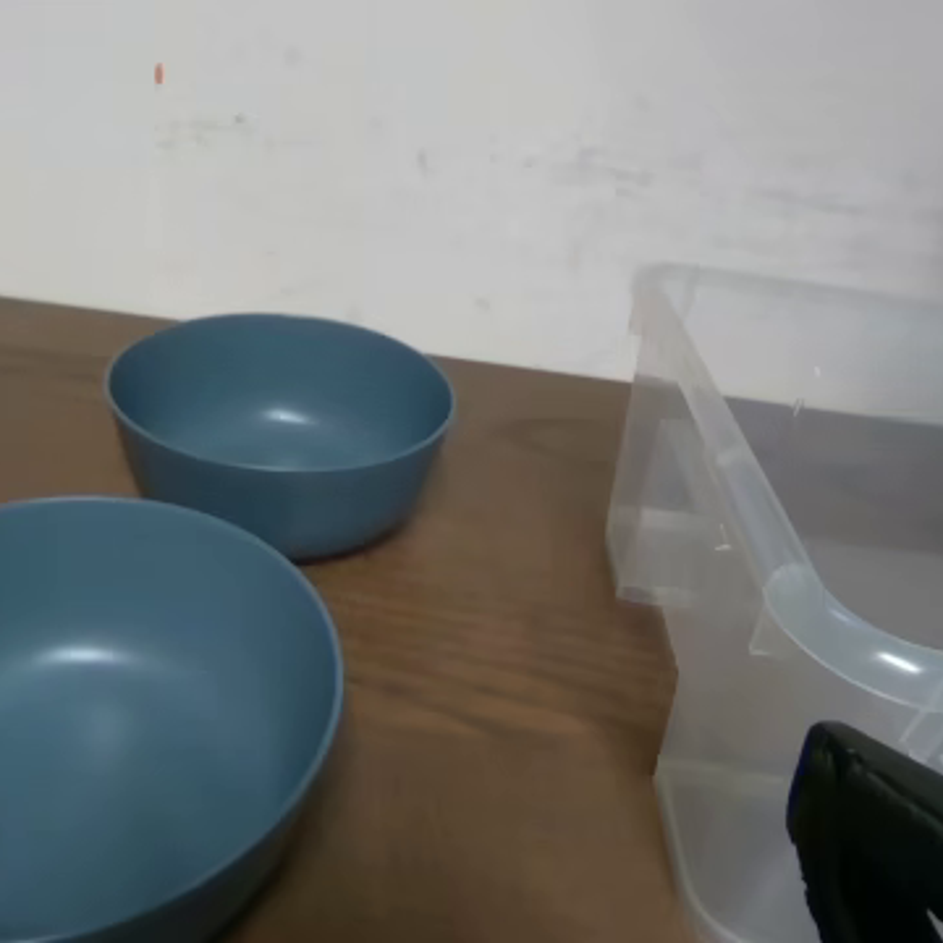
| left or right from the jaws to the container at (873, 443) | Right |
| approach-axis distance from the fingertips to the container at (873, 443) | 31.1 cm |
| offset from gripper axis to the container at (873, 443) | Right: 24.8 cm / down: 9.8 cm |
